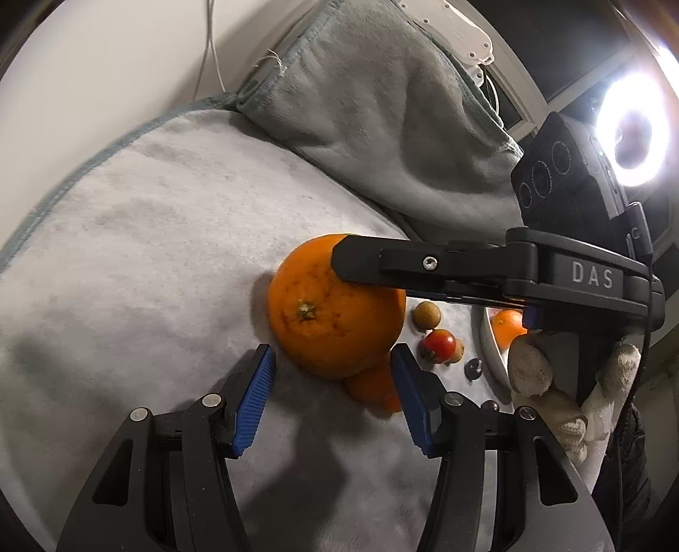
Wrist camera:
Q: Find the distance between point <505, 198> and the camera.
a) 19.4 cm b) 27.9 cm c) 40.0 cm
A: b
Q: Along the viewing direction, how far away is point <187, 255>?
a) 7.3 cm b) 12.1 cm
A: b
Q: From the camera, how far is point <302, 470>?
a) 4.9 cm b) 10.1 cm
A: b
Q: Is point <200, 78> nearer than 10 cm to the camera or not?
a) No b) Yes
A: a
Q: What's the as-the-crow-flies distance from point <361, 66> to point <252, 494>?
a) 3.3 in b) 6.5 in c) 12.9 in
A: c
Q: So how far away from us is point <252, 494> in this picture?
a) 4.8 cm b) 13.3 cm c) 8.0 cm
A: c
